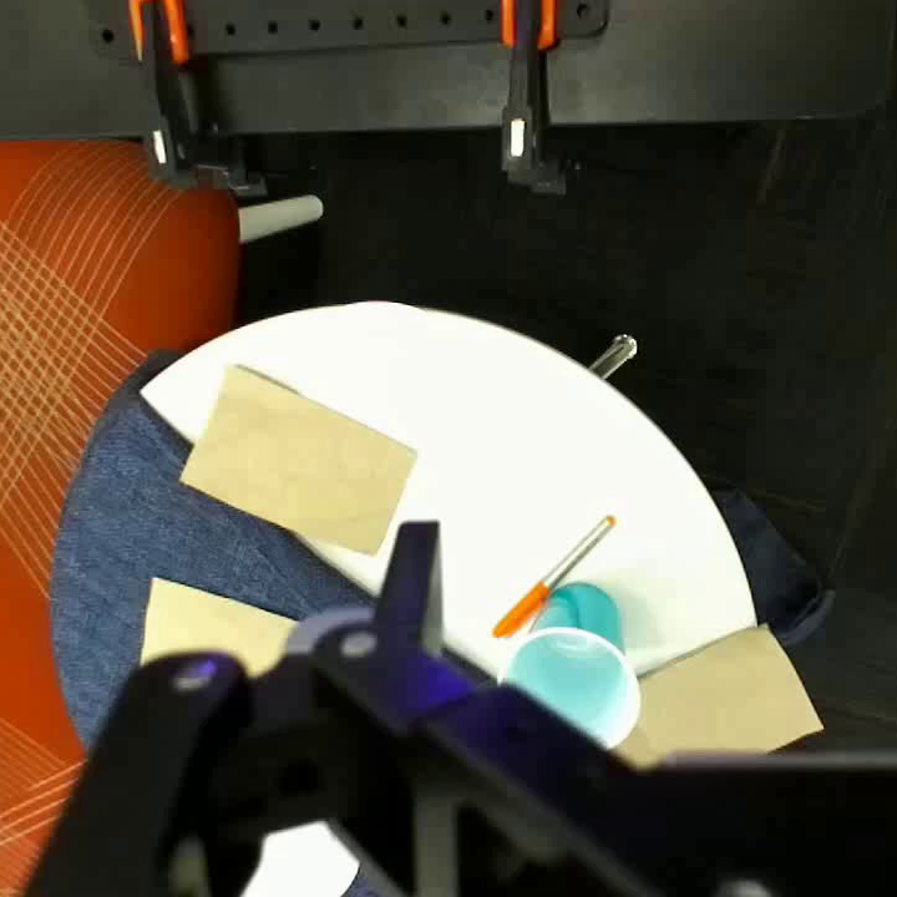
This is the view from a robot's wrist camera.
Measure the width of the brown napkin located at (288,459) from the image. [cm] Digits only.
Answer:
10.5
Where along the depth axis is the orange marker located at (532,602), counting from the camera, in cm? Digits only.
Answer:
73.3
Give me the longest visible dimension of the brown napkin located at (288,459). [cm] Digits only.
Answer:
16.0
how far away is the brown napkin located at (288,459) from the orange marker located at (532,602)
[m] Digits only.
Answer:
0.225
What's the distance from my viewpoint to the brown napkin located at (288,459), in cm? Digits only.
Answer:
71.8
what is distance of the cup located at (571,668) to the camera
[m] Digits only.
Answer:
0.733
